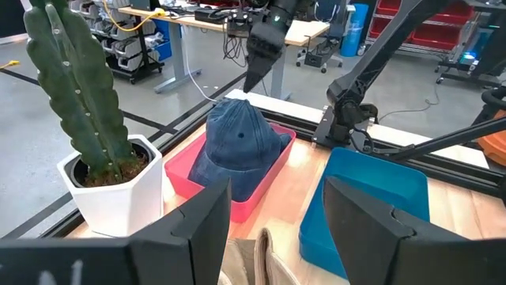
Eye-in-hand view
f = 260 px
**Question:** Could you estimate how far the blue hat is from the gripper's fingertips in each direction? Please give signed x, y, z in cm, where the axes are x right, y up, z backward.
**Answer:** (-3.2, 1.4, -36.5)

